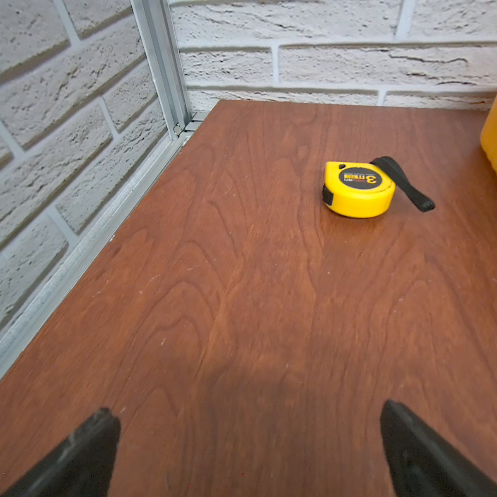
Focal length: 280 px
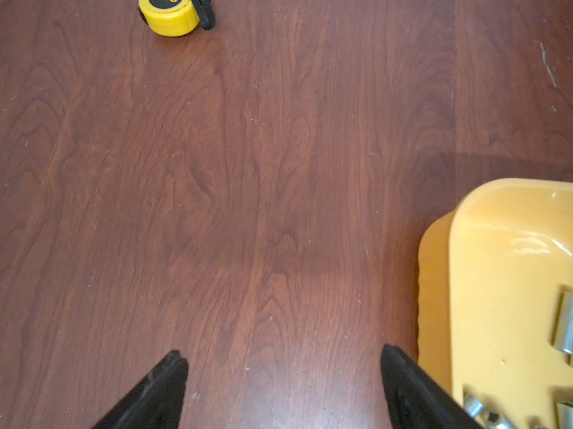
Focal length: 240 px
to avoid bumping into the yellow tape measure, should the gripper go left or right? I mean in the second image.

right

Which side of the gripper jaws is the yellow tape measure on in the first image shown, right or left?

right

